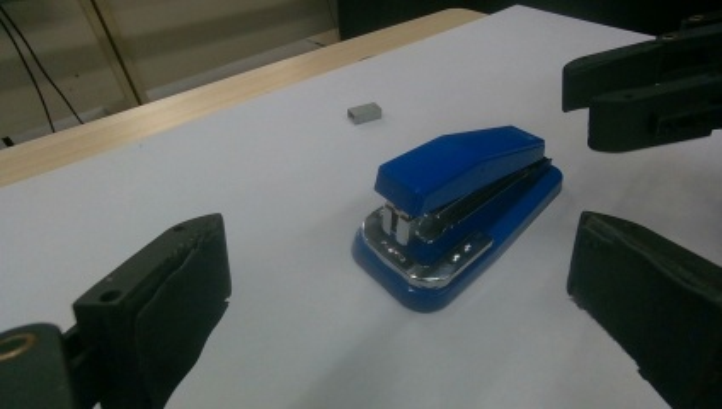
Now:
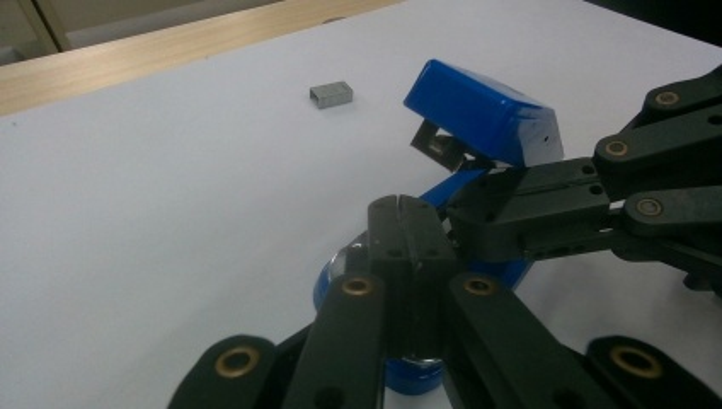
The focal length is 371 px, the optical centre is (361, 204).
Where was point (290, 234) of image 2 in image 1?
[334, 210]
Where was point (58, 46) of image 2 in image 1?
[139, 101]
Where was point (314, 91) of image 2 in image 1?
[351, 110]
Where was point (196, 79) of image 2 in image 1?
[261, 108]
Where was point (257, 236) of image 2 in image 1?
[311, 212]
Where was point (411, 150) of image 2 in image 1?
hidden
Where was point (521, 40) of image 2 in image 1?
[530, 60]
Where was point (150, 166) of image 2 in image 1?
[232, 169]
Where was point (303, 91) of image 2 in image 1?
[343, 111]
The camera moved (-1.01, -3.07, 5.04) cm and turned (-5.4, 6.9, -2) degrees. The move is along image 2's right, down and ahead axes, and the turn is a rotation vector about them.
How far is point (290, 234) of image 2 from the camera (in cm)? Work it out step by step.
Match in image 1: (334, 210)
Lens distortion: small
Corrected for the turn = (334, 210) rotated by (5.4, -6.9, 2) degrees = (289, 173)
Parallax in y = 173 - 234 = -61 px
Pixels from centre = 173 - 204 = -31 px
Depth = (focal length × move down - pixels from centre × move ahead) / parallax = (371 × (-3.07) - (-31) × 5.04) / (-61) = (-1138.97 - (-156.24)) / (-61) = -982.73 / (-61) = 16.1 cm
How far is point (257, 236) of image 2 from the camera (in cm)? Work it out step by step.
Match in image 1: (311, 212)
Lens distortion: small
Corrected for the turn = (311, 212) rotated by (5.4, -6.9, 2) degrees = (265, 174)
Parallax in y = 174 - 236 = -62 px
Pixels from centre = 174 - 204 = -30 px
Depth = (focal length × move down - pixels from centre × move ahead) / parallax = (371 × (-3.07) - (-30) × 5.04) / (-62) = (-1138.97 - (-151.2)) / (-62) = -987.77 / (-62) = 15.9 cm
